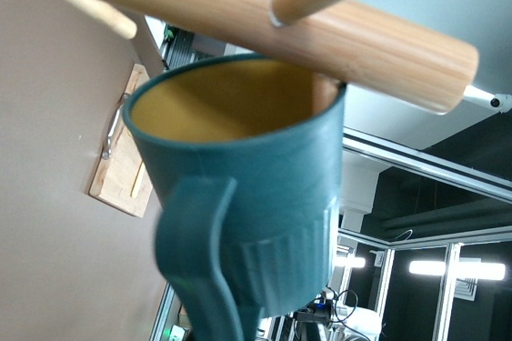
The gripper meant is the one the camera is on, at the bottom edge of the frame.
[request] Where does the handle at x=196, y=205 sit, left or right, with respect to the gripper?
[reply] Left
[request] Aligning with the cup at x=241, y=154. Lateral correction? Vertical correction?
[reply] 0.1 cm left, 8.2 cm up
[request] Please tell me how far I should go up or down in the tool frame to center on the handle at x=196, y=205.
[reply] 6.7 cm up
